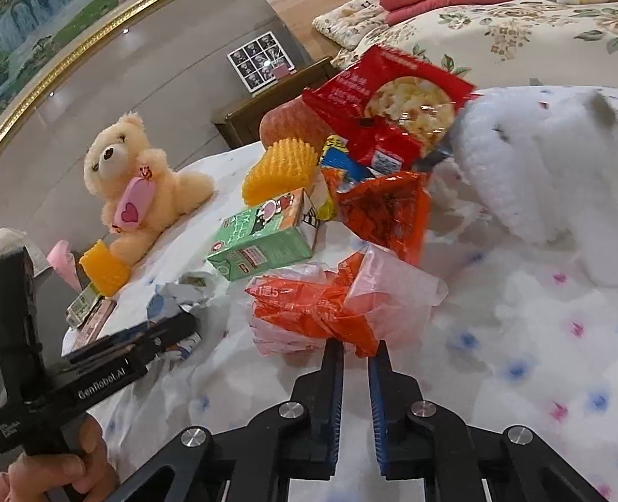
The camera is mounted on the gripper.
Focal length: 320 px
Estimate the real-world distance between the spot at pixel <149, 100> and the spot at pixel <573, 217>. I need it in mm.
about 1652 millimetres
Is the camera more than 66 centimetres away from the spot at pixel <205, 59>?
yes
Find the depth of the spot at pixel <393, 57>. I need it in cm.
about 13.7 centimetres
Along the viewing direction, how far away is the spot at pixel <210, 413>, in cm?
about 17.0 centimetres
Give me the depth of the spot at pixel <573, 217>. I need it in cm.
about 9.7 centimetres
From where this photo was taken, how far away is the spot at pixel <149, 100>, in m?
about 1.284 metres
